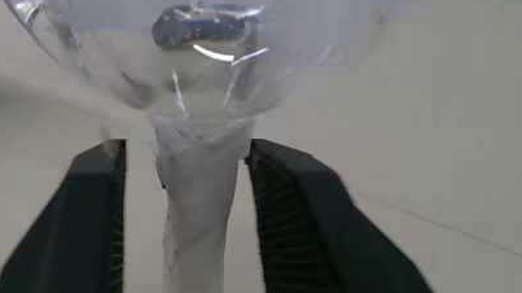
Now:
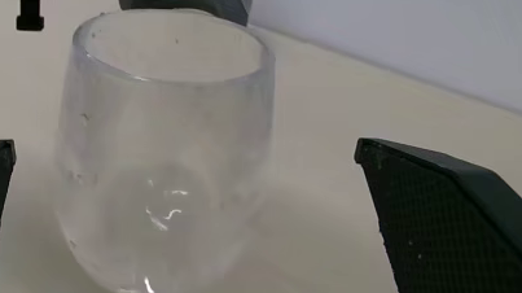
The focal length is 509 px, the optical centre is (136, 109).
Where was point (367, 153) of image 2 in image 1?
on the gripper
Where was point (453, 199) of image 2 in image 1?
on the gripper
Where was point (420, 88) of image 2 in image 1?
out of view
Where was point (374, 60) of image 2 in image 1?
out of view
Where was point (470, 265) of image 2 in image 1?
on the gripper
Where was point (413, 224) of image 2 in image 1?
on the gripper
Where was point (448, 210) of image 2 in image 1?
on the gripper
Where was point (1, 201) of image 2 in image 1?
on the gripper
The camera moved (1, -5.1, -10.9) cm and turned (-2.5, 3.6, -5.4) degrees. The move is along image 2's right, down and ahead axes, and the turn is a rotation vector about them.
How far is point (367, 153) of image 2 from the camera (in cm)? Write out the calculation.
In image 1: it moves with the camera, so can't triangulate
Depth ≈ 10.2 cm
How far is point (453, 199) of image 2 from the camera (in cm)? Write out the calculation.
In image 1: it moves with the camera, so can't triangulate
Depth ≈ 7.3 cm
